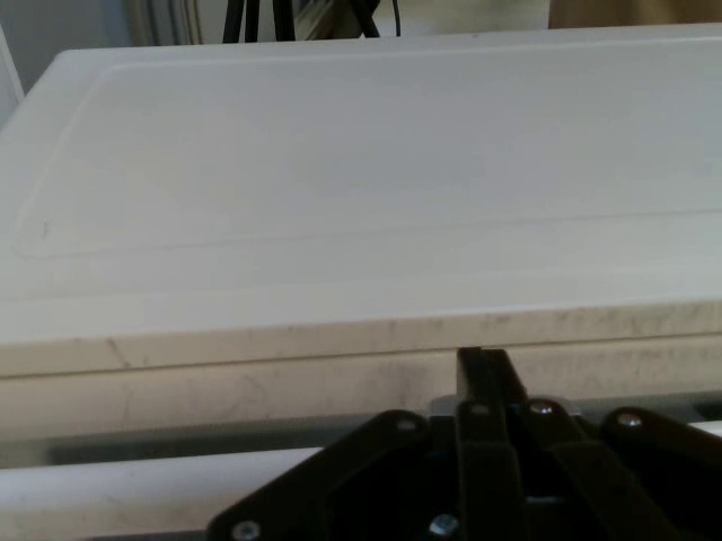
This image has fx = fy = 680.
Is it point (168, 82) or point (449, 182) that's farther from the camera?
point (168, 82)
Can you tell how far point (571, 221) is from the camera in m?
0.289
How do point (671, 104) and point (185, 285) compare, which is closer to the camera?
point (185, 285)
How far away does point (104, 79) sit from the point where this was shot in m?
0.439
distance from camera to point (649, 303) in m?
0.246
